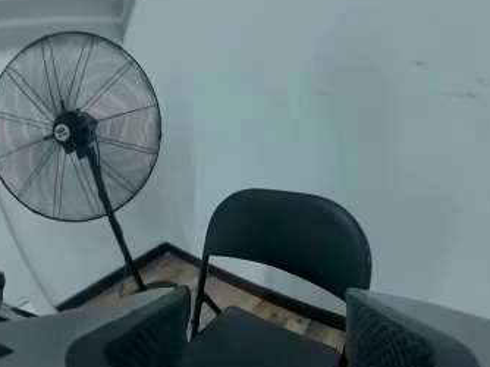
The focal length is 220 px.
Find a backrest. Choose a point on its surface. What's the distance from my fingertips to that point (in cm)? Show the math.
Where the fingertips would meet: pixel (251, 290), depth ≈ 10.7 cm
Backrest: pixel (301, 235), depth ≈ 47.0 cm
Ahead = object depth - fingertip depth = 47.0 - 10.7 = 36.3 cm
Right of the fingertips ≈ 8.5 cm
Down from the fingertips ≈ 5.4 cm
Straight-line distance = sqrt(ahead^2 + right^2 + down^2) = sqrt(36.3^2 + 8.5^2 + 5.4^2) = 37.7 cm
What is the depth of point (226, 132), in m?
0.895
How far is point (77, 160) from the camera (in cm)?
75.9
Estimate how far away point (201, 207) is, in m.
1.177
